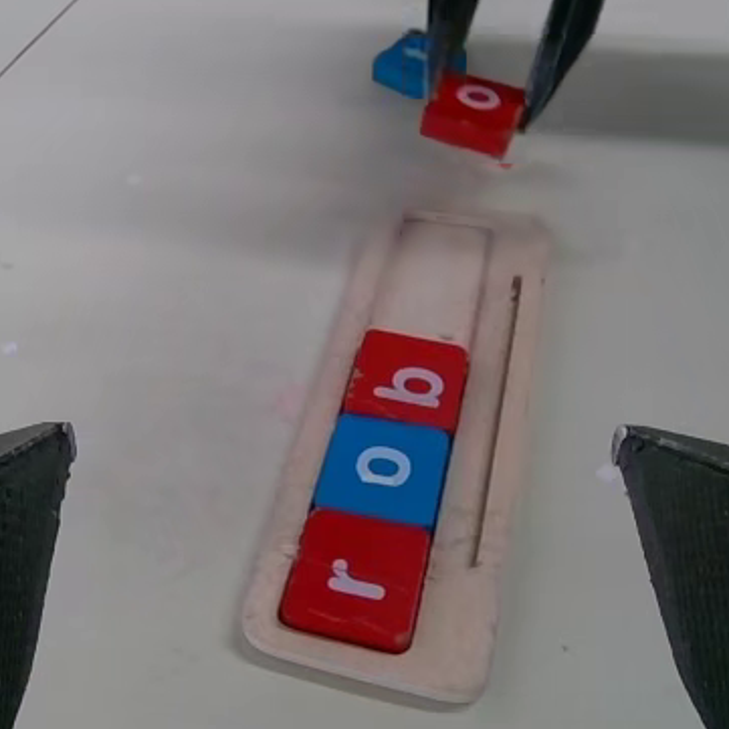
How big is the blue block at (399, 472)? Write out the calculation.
Real span ≈ 3.0 cm
Edge pixels: (326, 457), (443, 481)
Apparent span = sqrt((443 - 326)^2 + (481 - 457)^2) = 119 px
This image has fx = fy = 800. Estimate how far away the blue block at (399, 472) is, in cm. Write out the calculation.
Distance = focal length * real span / apparent span = 800 * 3.0 / 119 = 20.2 cm
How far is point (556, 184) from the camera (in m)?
0.271
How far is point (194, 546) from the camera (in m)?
0.194
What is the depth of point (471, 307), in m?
0.238
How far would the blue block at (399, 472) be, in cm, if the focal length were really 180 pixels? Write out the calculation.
Distance = focal length * real span / apparent span = 180 * 3.0 / 119 = 4.5 cm
